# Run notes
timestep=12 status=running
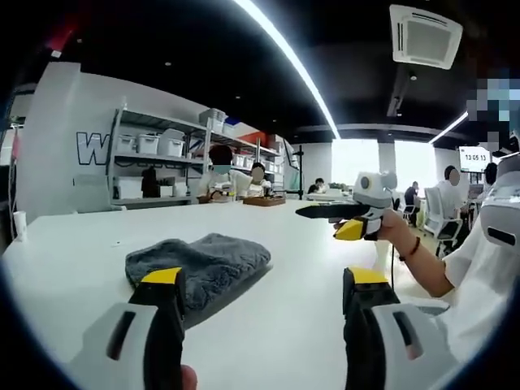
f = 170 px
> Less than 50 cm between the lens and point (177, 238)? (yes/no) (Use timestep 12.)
yes
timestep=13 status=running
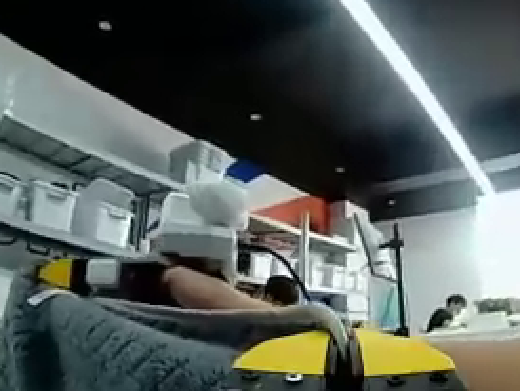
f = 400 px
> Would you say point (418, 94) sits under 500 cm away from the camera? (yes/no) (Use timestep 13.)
yes
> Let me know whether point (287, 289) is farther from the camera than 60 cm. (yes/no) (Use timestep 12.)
no
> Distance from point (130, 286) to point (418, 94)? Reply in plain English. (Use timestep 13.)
distance from point (418, 94) to point (130, 286) is roughly 296.0 cm
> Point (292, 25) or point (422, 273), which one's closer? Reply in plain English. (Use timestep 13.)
Between point (422, 273) and point (292, 25), the one closer to the camera is point (292, 25).
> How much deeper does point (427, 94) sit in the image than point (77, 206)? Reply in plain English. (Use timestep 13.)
The depth of point (427, 94) minus the depth of point (77, 206) comes out to 43.8 cm.
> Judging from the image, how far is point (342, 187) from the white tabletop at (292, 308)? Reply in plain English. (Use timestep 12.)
Between point (342, 187) and the white tabletop at (292, 308), the distance is 378.5 cm.
